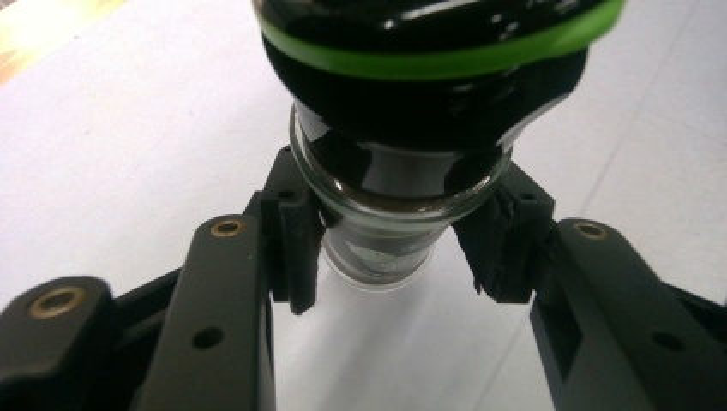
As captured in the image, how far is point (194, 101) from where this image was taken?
0.667 feet

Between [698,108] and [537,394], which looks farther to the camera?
[698,108]

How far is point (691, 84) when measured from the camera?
20.7cm

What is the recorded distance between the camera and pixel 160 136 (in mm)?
194

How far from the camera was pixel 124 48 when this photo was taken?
0.219 meters

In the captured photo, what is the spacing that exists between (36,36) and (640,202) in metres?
0.377

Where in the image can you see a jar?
(403, 201)

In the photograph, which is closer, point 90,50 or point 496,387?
point 496,387

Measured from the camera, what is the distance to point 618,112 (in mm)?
199

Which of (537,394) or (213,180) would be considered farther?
(213,180)

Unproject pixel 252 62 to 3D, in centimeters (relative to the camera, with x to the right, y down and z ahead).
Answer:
(-6.4, -8.3, 21.5)

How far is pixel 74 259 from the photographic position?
0.167 metres

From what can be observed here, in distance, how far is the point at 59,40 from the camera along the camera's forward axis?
0.815ft

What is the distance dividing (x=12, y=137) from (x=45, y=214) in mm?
54

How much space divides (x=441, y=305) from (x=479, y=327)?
17mm

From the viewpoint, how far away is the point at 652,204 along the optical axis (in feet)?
0.575

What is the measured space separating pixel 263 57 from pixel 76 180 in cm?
11.7

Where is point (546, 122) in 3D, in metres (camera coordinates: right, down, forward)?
(0.096, -0.044, 0.196)
